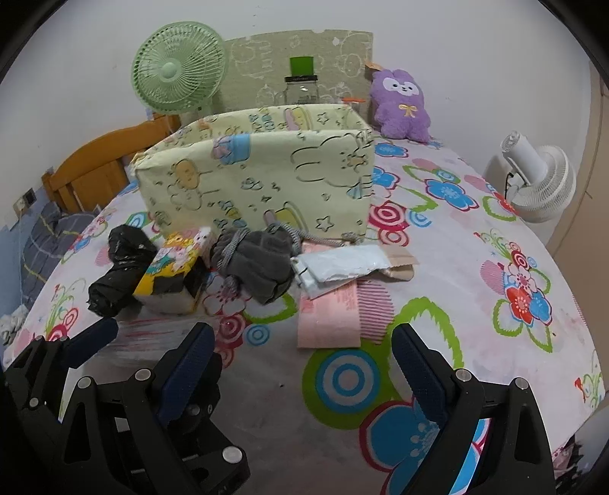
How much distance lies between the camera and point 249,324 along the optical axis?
149 millimetres

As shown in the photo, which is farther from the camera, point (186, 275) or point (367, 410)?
point (186, 275)

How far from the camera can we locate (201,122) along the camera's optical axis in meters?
0.242

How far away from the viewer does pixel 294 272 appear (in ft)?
0.511

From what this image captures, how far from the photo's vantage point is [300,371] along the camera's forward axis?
125mm

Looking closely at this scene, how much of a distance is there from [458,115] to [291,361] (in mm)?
765

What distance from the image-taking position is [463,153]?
0.562 m

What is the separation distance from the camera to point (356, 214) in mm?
175

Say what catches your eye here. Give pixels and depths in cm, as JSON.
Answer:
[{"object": "cartoon fabric bin", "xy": [259, 179], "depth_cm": 15.9}]

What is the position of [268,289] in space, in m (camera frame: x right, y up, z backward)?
(-0.022, -0.018, -0.149)

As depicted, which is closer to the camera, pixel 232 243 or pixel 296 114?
pixel 232 243

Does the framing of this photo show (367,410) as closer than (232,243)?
Yes

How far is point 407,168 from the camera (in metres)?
0.315

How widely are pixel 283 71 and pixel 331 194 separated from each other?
0.537 m

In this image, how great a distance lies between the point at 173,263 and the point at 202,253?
0.025m

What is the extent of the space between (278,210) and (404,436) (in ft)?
0.574

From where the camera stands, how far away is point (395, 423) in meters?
0.097

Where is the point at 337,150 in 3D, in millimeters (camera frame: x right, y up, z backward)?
(23, 72, -139)
